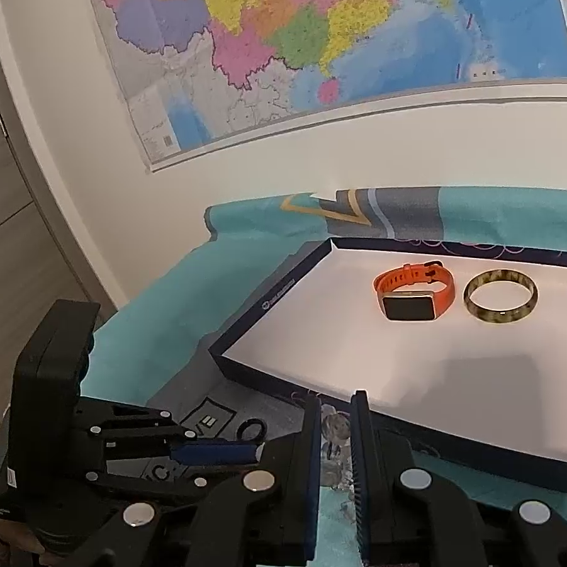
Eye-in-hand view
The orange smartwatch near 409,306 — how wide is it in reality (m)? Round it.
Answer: about 0.06 m
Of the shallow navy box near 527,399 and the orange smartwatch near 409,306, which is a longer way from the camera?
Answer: the orange smartwatch
